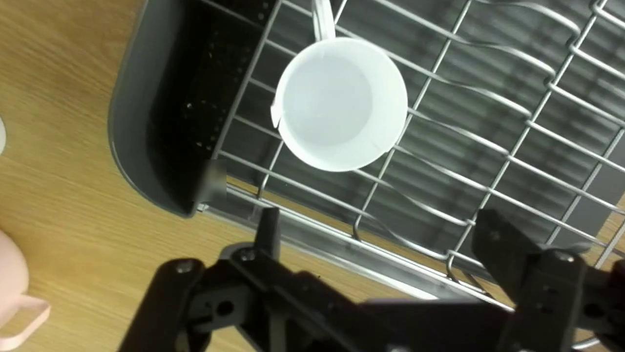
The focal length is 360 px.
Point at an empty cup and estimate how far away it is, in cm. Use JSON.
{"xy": [342, 105], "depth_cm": 26.3}
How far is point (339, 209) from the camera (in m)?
0.308
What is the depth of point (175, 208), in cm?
18.8
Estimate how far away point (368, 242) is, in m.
0.301
